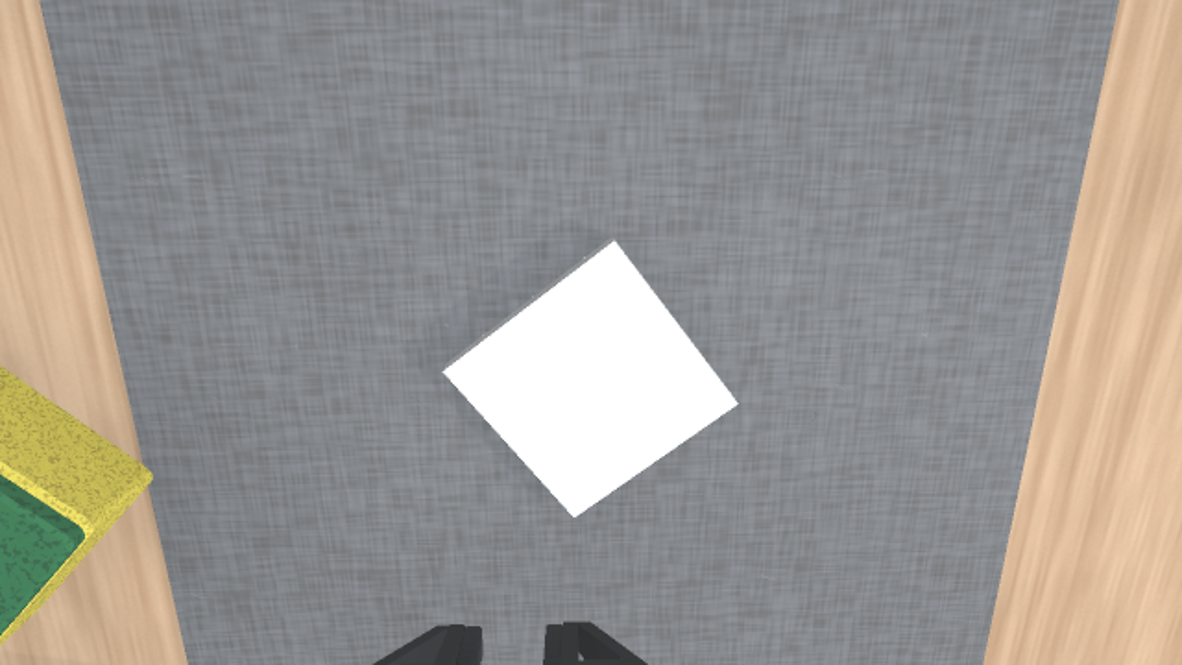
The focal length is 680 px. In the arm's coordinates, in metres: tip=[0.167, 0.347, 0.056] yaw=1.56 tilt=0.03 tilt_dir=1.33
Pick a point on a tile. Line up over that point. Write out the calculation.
Tile: at (591, 379)
Going straight down, the gripper lands at: (538, 368)
Offset right in the image ~ 0.014 m
Offset up in the image ~ -0.004 m
Image right, in the arm's axes = (cos(yaw), sin(yaw)) = (cos(1.56), sin(1.56)) = (0.011, 1.000)
Image up, in the arm's axes = (-sin(yaw), cos(yaw)) = (-1.000, 0.011)
Move = offset right * image right + offset up * image up = 0.014 * (0.011, 1.000) + (-0.004) * (-1.000, 0.011) = (0.004, 0.014) m
New position = tip + move = (0.167, 0.347) + (0.004, 0.014) = (0.171, 0.361) m
Length of the move = sqrt(0.004**2 + 0.014**2) = 0.015 m
Lined up before moving (within 0.02 m)? 0.015 < 0.02, so yes
